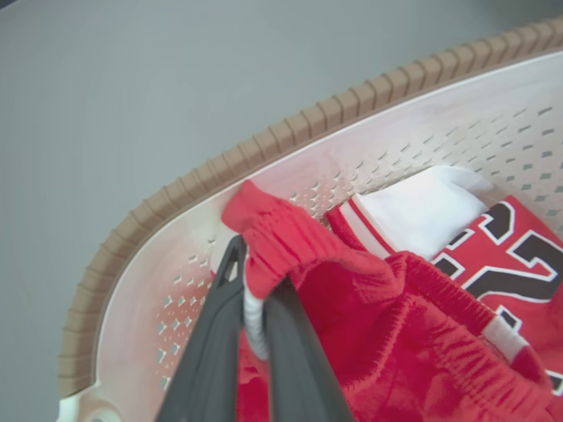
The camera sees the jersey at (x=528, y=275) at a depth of 6.7 inches.
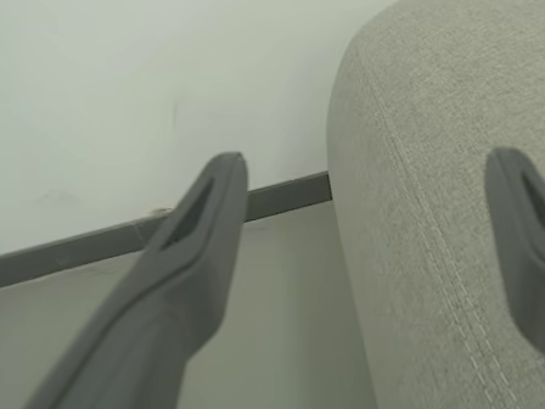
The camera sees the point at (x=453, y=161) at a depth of 10.7 inches.
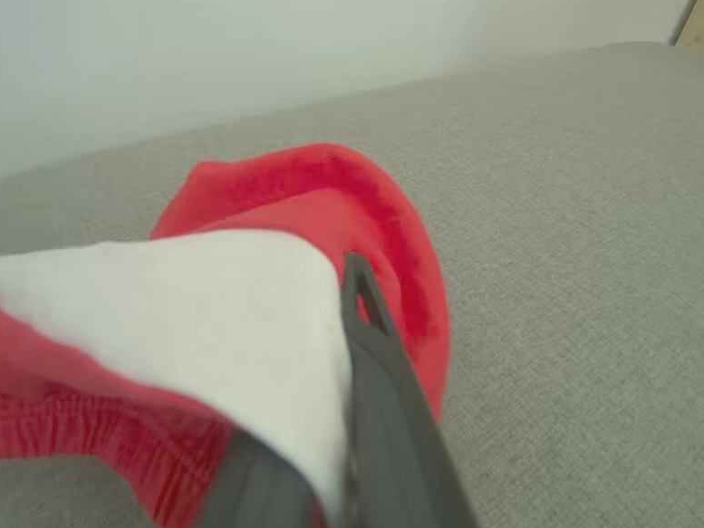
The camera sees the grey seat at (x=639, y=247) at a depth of 10.9 inches.
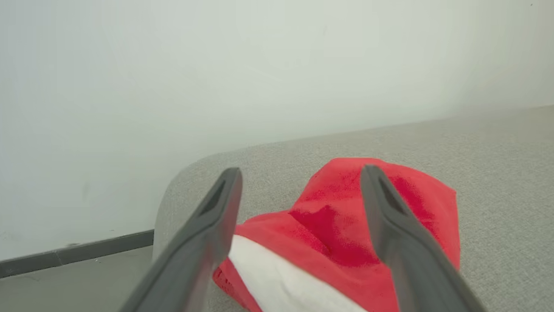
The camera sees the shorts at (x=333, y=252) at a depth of 7.3 inches.
